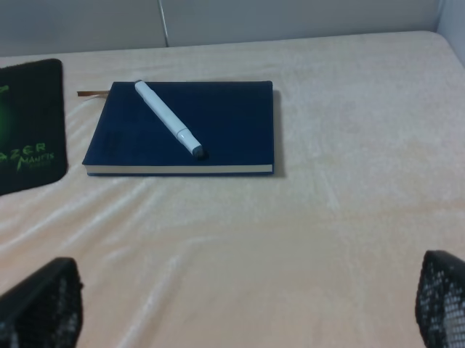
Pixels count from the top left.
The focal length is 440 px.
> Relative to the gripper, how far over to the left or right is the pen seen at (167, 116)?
For the pen seen at (167, 116): 6.9 cm left.
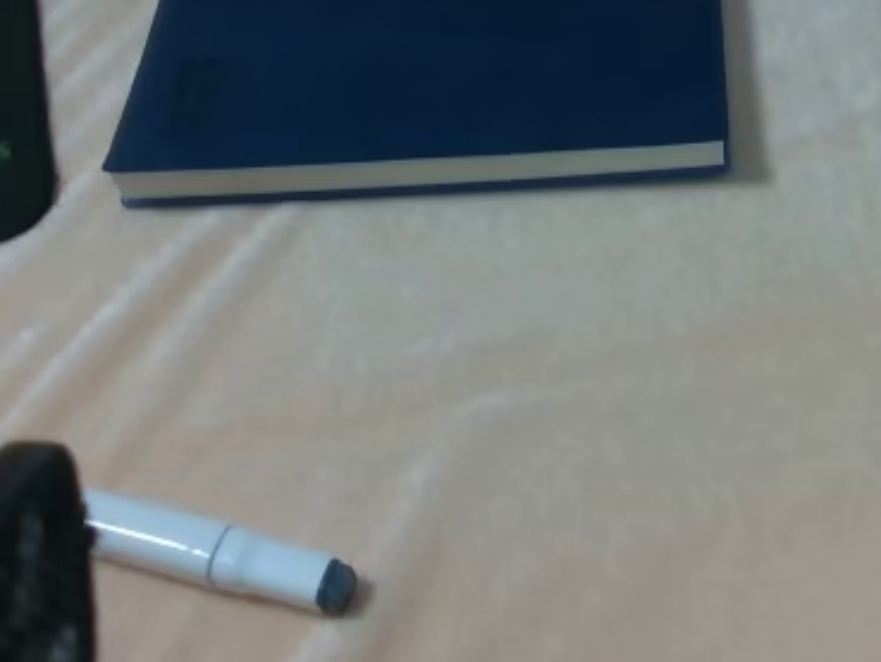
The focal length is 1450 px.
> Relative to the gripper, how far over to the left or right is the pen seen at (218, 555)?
For the pen seen at (218, 555): 9.5 cm left.
